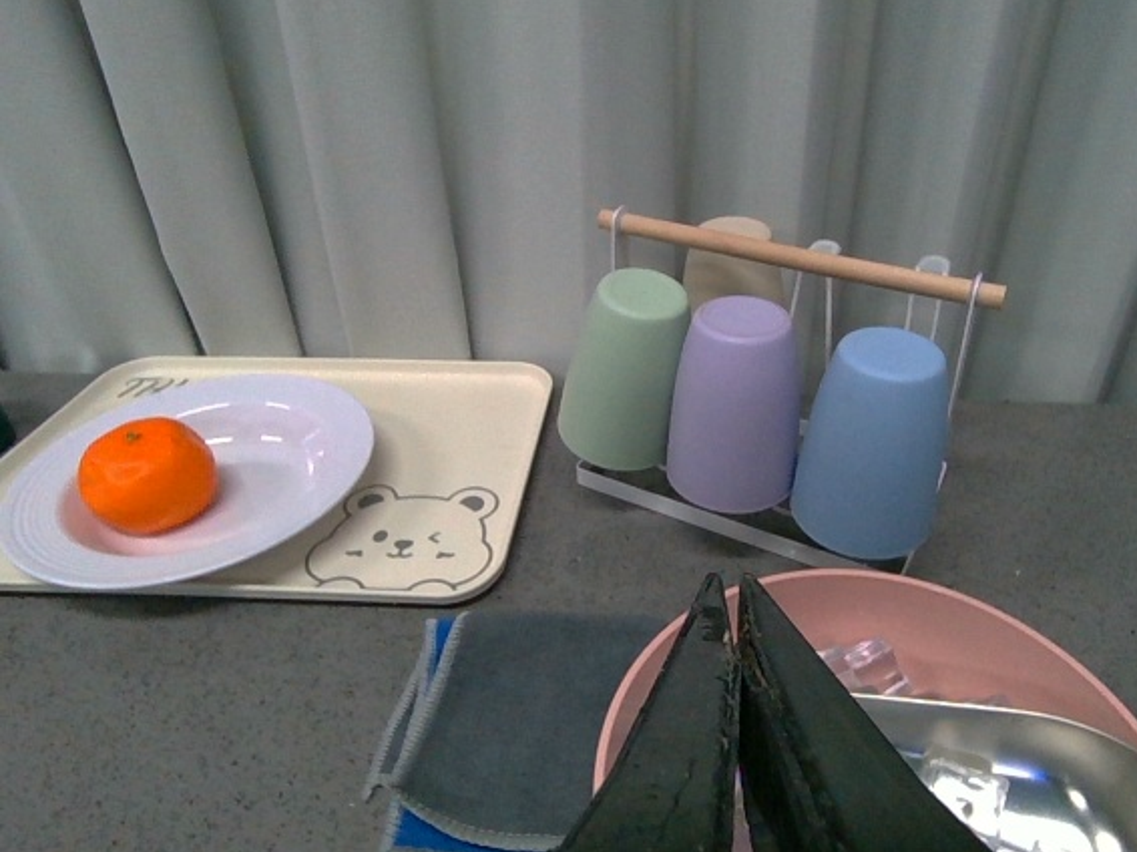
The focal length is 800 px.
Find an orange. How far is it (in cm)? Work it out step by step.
Location: (149, 475)
Opposite edges: (121, 424), (172, 527)
Size in the image = sqrt((172 - 121)^2 + (527 - 424)^2) = 115 px
Real size: about 7.3 cm
Depth = focal length * real size / size in the image = 800 * 7.3 / 115 = 50.8 cm
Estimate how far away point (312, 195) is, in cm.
61.2
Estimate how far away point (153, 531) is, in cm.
50.9
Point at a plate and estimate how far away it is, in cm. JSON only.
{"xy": [292, 437], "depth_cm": 60.3}
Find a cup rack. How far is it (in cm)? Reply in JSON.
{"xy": [770, 531], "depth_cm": 51.6}
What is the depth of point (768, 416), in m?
0.426
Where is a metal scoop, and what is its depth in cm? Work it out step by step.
Location: (1091, 796)
Opposite edges: (1043, 840), (1090, 727)
Size in the image = sqrt((1090 - 1043)^2 + (840 - 727)^2) = 122 px
Real size: about 4.1 cm
Depth = focal length * real size / size in the image = 800 * 4.1 / 122 = 26.9 cm
